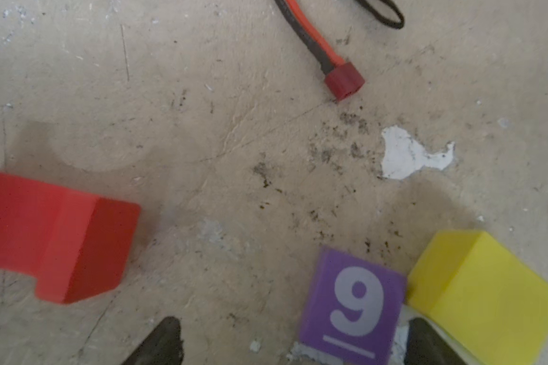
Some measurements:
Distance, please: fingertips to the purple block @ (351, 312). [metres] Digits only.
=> 0.022
